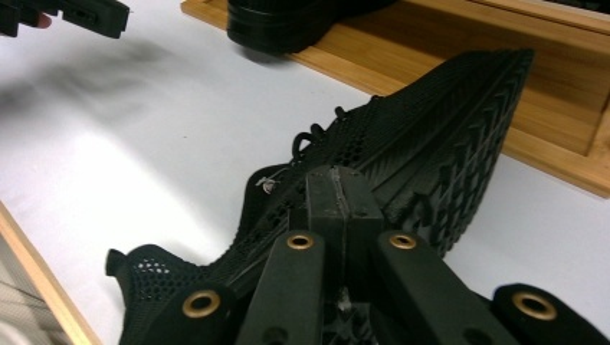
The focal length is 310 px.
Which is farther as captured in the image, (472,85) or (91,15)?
(91,15)

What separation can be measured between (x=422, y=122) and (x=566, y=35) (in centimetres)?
30.4

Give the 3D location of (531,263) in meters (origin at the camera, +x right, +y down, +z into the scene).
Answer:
(0.134, 0.053, 0.182)

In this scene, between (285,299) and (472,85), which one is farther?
(472,85)

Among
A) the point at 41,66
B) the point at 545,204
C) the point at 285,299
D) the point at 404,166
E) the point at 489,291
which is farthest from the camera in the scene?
the point at 41,66

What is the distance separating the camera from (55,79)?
0.317 metres

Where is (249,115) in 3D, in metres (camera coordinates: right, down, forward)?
(-0.047, -0.050, 0.270)

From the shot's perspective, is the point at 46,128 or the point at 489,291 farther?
the point at 46,128

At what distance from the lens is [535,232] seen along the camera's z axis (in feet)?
0.634

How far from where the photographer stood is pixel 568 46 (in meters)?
0.301

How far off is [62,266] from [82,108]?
159 millimetres

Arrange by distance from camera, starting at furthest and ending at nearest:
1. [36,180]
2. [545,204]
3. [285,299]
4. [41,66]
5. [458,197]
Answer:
[41,66], [36,180], [545,204], [458,197], [285,299]

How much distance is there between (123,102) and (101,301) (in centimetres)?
18.5

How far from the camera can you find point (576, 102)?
0.833ft

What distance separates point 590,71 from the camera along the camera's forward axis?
0.277 meters

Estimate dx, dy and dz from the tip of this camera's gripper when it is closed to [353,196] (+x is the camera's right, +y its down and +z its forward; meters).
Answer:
(0.005, -0.002, -0.023)

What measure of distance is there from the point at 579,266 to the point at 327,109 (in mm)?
198

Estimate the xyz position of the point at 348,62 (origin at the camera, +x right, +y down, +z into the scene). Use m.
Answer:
(0.043, -0.105, 0.295)

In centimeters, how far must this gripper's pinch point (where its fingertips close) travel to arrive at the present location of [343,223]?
3.3

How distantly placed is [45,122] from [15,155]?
0.039m

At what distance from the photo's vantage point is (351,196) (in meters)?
0.090

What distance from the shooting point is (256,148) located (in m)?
0.247

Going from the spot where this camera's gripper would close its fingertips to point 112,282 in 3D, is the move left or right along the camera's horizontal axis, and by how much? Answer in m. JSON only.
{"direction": "left", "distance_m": 0.125}

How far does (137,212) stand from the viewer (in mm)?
217

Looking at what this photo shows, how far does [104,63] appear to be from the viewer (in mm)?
331

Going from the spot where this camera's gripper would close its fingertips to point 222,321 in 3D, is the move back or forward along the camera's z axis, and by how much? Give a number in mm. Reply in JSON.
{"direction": "back", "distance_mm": 58}
